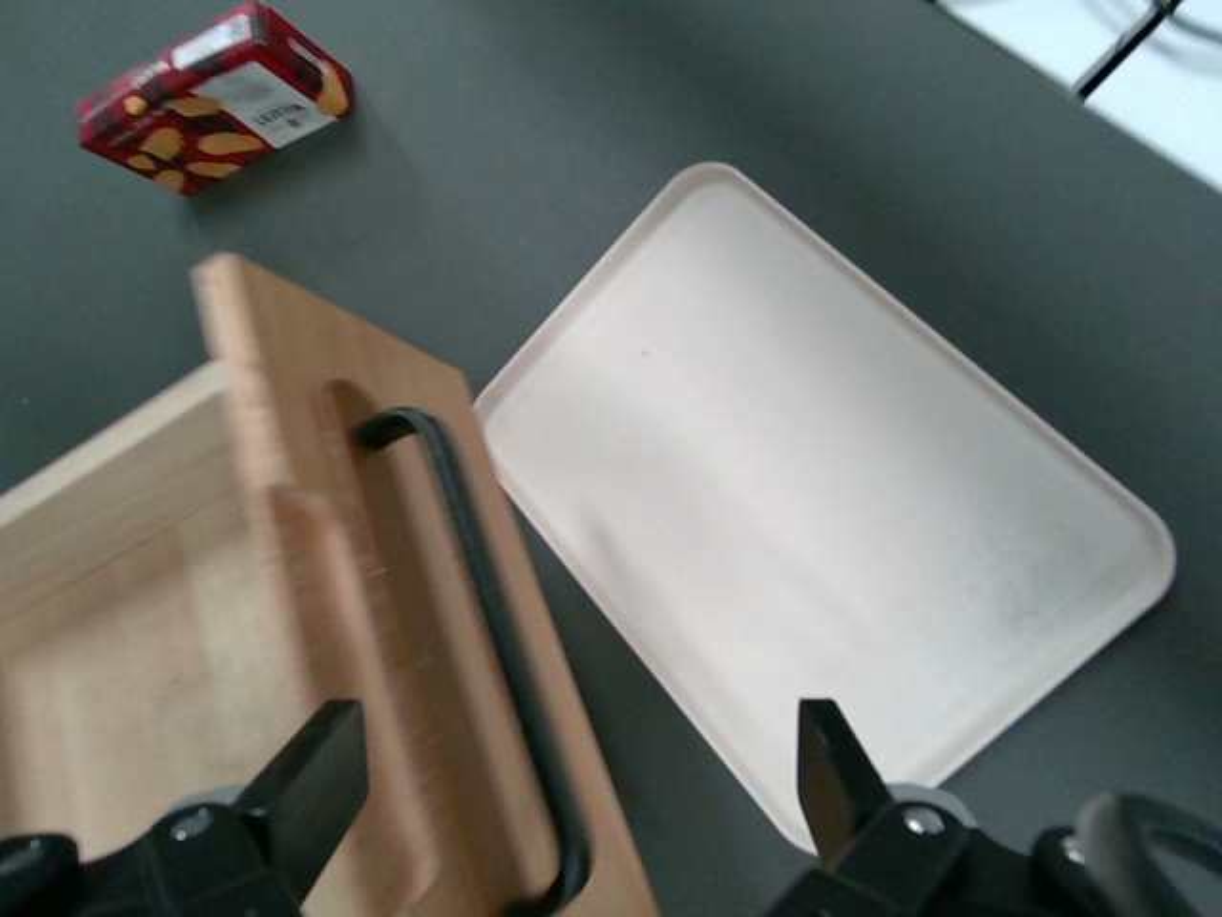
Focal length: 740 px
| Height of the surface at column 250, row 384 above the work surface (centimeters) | 30 |
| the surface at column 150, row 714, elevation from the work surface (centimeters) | 21 |
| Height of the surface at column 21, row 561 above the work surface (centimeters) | 24 |
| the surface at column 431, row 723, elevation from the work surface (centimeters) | 27 |
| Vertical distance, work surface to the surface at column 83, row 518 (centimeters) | 24 |
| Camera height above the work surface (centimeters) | 47 |
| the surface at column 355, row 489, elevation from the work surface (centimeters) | 27 |
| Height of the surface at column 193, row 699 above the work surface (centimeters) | 21 |
